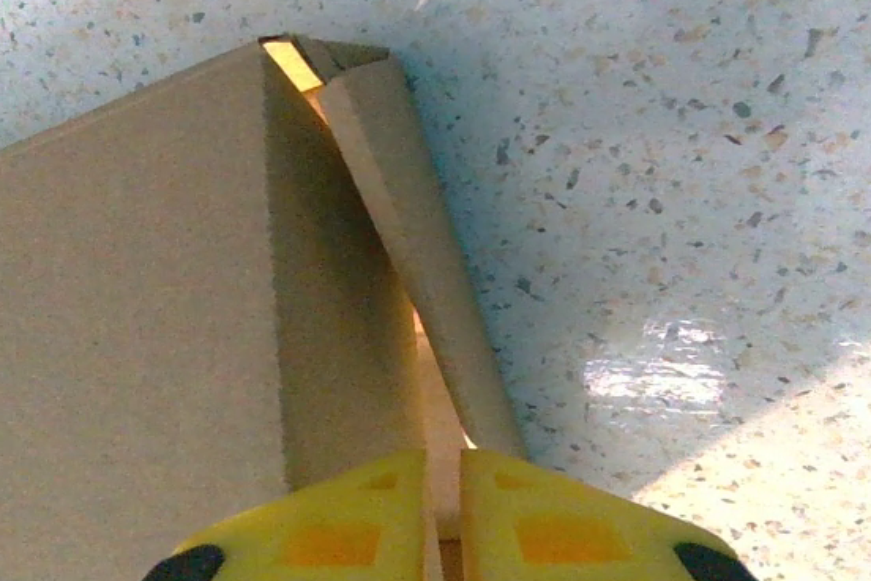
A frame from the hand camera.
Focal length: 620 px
how far left right up down to get on the cardboard at [171, 314]
Answer:
4.5 centimeters to the left, 1.8 centimeters up
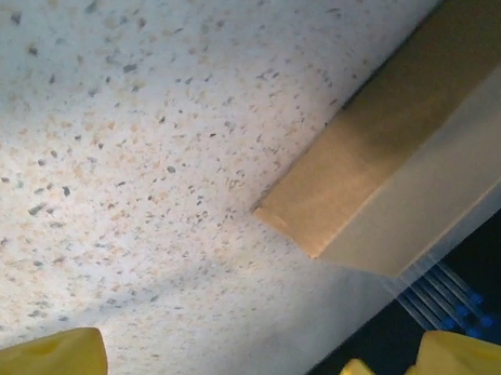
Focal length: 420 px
how far left right up down to get on the cardboard at [431, 134]
Answer:
7.3 centimeters to the right, 1.5 centimeters up
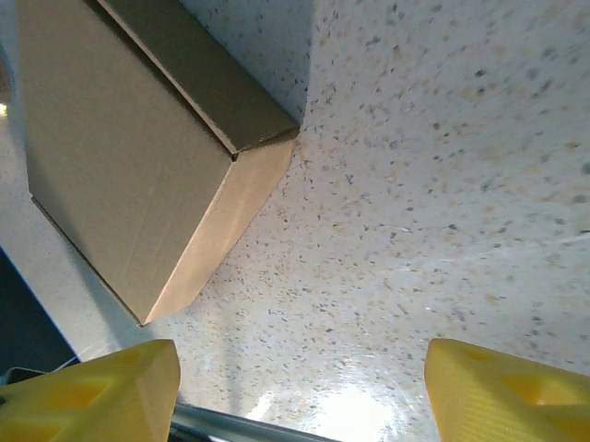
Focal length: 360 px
how far left right up down to get on the box at [159, 147]
Answer:
6.1 centimeters to the left, 3.4 centimeters up
